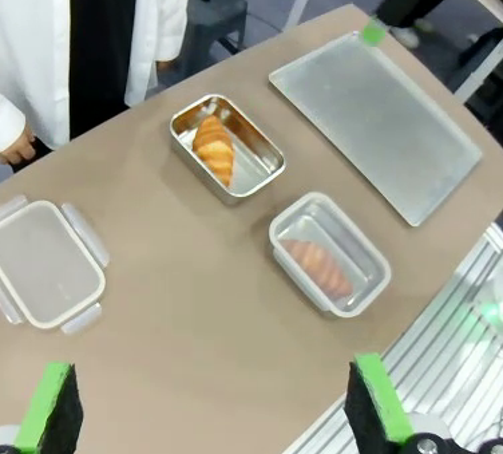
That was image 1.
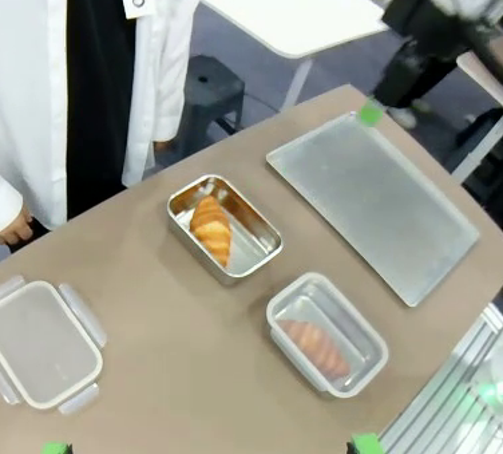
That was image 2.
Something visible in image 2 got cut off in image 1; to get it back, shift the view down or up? Up.
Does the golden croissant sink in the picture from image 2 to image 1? No.
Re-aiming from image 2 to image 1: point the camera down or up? Down.
